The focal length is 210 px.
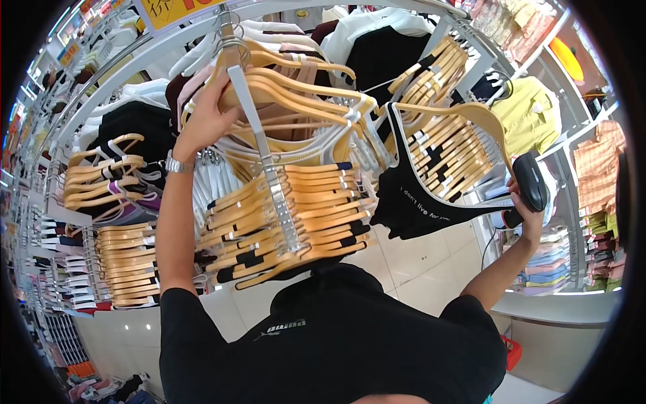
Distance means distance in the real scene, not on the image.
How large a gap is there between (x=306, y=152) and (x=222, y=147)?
0.203 m

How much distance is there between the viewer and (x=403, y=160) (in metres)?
0.456

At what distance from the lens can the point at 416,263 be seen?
137.7 centimetres

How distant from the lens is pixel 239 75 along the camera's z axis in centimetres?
19.4

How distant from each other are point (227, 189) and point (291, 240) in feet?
1.659

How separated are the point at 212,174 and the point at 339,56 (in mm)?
601

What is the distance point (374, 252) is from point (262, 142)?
4.257ft

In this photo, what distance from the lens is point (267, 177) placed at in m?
0.310

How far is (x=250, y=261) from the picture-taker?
39.3 cm

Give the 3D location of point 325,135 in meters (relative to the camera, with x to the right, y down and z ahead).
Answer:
(0.019, -0.135, 0.416)

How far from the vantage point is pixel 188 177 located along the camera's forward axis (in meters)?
0.285

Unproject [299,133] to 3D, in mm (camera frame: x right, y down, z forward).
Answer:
(-47, -186, 553)

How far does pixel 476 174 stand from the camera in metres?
0.424

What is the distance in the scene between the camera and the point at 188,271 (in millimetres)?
303

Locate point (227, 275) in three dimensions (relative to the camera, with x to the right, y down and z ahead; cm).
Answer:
(-18.9, 15.9, 39.1)

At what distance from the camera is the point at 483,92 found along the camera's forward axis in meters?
0.940

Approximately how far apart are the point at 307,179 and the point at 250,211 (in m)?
0.134

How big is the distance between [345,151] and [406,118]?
8.97 inches
